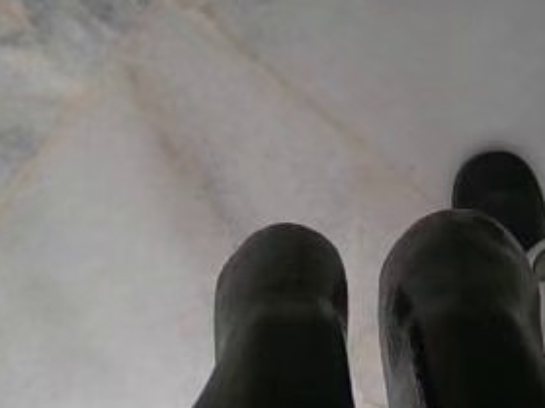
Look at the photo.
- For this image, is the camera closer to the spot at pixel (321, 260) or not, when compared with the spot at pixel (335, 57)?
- Yes
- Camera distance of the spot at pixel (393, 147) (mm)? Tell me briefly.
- About 581 mm.
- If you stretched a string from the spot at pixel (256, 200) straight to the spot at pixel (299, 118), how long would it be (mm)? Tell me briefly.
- Around 69 mm, point to point.
